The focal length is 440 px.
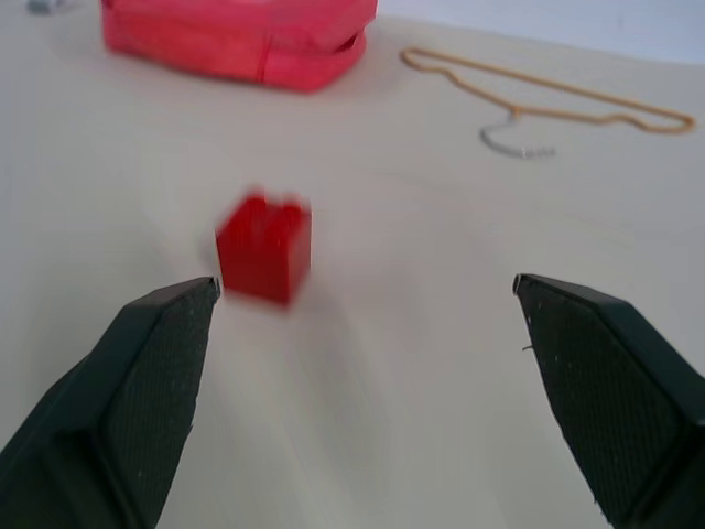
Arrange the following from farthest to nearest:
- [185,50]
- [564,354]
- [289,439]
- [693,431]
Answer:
[185,50] → [289,439] → [564,354] → [693,431]

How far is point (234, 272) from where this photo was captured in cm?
19.2

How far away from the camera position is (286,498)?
14.0 centimetres

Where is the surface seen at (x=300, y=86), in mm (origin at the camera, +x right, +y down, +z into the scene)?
(-40, -153, 375)

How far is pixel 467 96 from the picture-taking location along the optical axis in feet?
1.371

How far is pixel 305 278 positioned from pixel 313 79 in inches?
8.88

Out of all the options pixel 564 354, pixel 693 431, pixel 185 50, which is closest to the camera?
pixel 693 431

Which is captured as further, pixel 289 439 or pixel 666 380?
pixel 289 439

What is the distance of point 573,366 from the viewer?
79mm

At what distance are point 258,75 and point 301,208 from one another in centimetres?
22.1

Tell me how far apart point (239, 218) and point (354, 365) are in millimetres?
79

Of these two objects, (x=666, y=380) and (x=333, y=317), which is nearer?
(x=666, y=380)

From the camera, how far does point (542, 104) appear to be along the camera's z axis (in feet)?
1.368

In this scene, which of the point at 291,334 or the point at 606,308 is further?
the point at 291,334

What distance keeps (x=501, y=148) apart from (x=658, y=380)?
1.033 feet

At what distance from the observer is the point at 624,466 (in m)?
0.066

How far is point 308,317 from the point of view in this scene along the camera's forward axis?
0.667 ft

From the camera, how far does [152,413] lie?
0.068m

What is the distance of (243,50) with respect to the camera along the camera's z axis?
0.351 m

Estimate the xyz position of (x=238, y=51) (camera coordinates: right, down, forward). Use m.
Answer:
(-0.088, -0.174, 0.352)

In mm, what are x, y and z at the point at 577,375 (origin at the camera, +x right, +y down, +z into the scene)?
(41, 20, 77)

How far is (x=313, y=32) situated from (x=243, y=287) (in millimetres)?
250

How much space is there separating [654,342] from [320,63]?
353 mm
